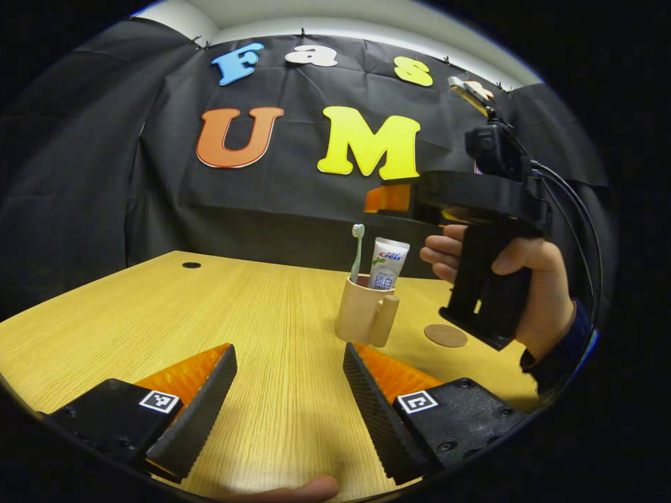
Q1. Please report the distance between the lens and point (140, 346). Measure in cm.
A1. approx. 15.4 cm

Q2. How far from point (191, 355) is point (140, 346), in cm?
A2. approx. 6.5 cm

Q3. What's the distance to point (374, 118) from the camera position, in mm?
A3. approx. 645 mm

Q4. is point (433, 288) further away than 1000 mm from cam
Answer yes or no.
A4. no

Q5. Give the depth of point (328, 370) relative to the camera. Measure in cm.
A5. approx. 21.8 cm

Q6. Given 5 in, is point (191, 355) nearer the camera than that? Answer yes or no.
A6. no

